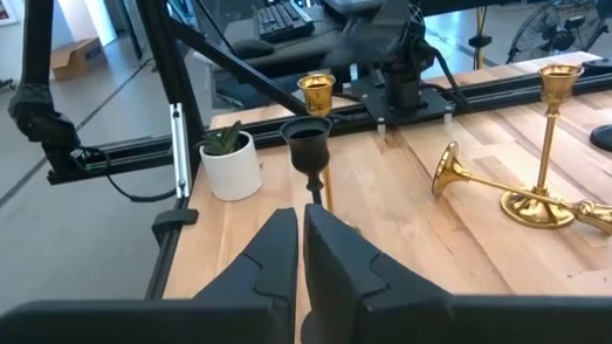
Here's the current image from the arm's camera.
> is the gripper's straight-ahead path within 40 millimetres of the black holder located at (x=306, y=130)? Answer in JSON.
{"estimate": true}
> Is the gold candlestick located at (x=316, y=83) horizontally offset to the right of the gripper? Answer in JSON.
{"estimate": true}
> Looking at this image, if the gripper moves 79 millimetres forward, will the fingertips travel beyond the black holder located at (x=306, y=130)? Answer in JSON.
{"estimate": false}
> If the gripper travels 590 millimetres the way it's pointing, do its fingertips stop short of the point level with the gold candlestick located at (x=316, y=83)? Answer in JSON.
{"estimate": false}
